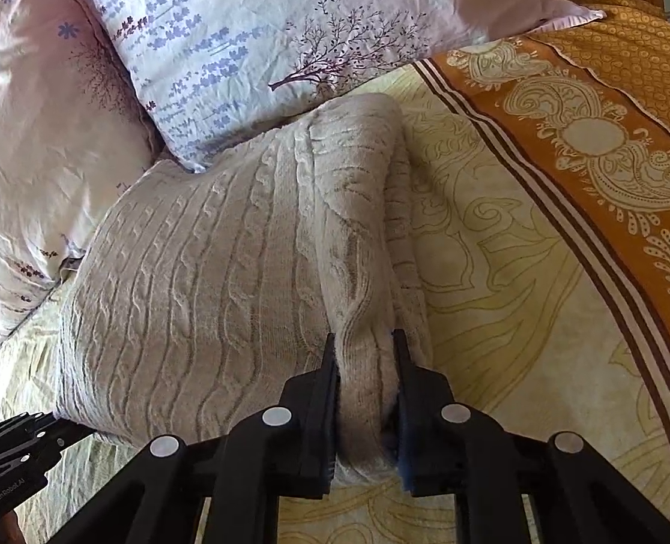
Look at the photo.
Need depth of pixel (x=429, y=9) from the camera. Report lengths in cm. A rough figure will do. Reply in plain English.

Measured from the camera, pixel (x=429, y=9) is 23 cm away.

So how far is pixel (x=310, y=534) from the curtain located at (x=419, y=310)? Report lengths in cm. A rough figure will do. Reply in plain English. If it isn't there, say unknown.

unknown

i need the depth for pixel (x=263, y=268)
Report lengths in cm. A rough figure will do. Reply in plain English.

By my estimate, pixel (x=263, y=268) is 16 cm from the camera.

